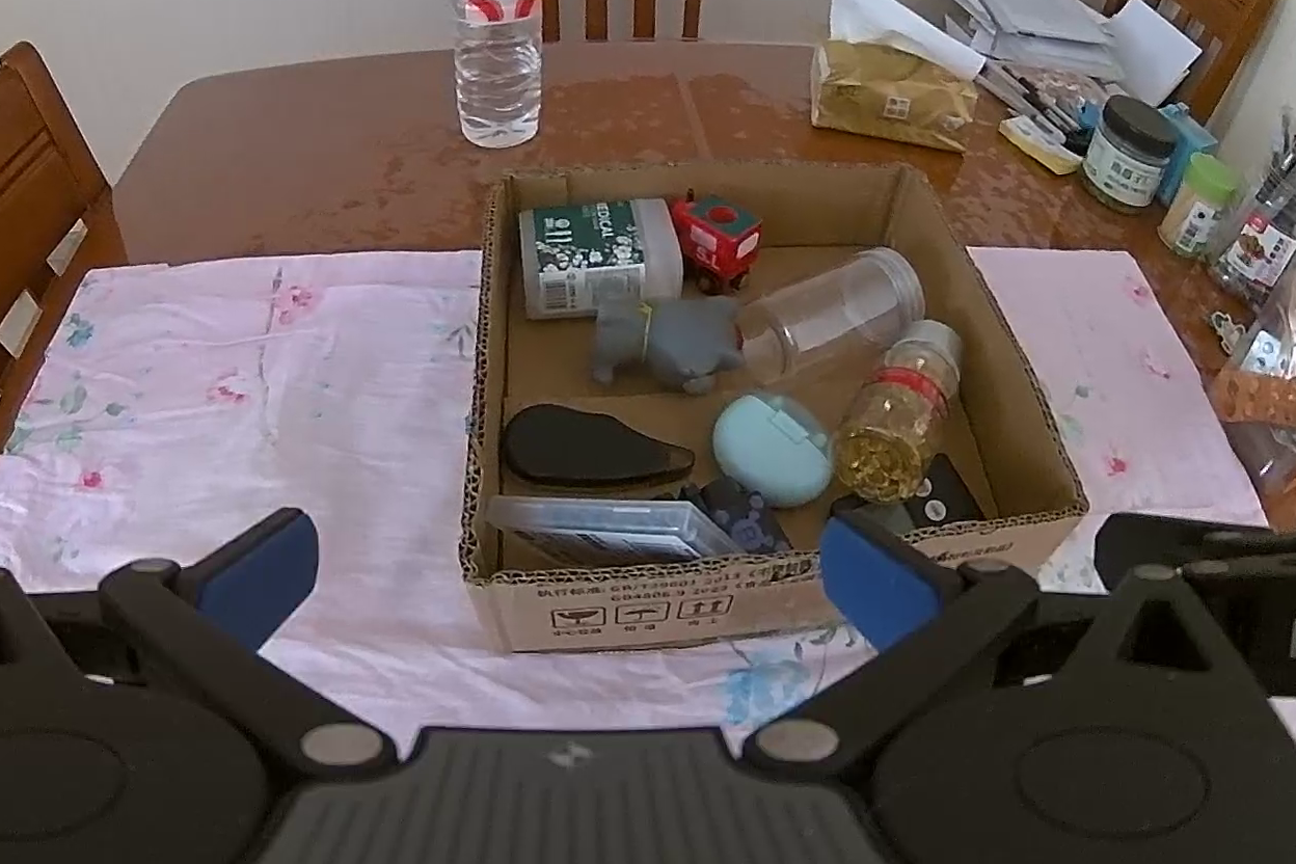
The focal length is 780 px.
Q: Between the cardboard box at x=980, y=375 and the red toy car at x=717, y=239, how far is it?
A: 15.7 centimetres
Q: Can you tell me whether the gold-filled jar or the pink floral cloth is closer to the camera?
A: the gold-filled jar
Q: How far does the camera sit from the green-white medical box at x=595, y=258?
A: 39.2 centimetres
Q: What's the as-the-crow-flies distance from the pink floral cloth at x=247, y=384 to the light blue case at x=772, y=447?
A: 28.0 centimetres
Q: To grasp the red toy car, what opening width is needed?
A: 4.5 centimetres
